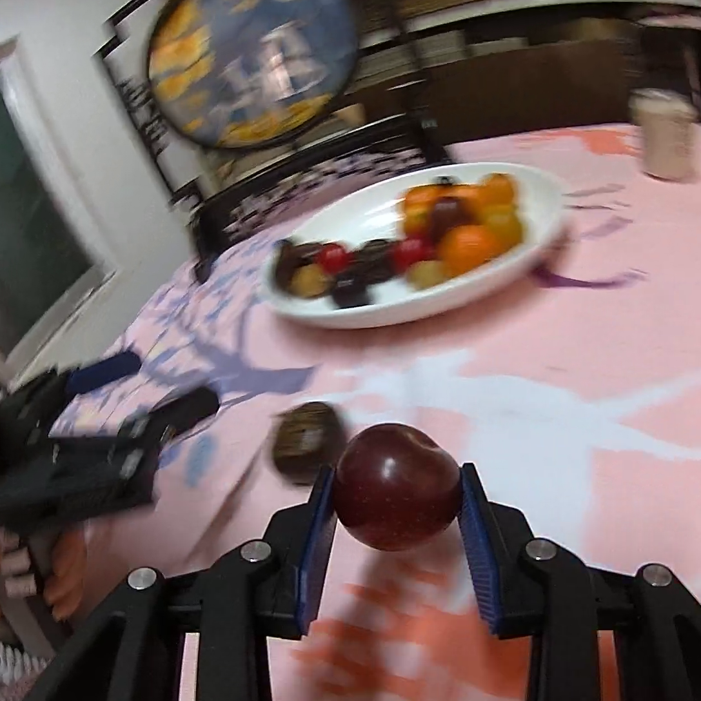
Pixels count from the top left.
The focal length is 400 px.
the dark brown fruit at [396, 482] grasp width ... 36 mm
nearer of the white plate and the dark brown fruit at [396, 482] ... The dark brown fruit
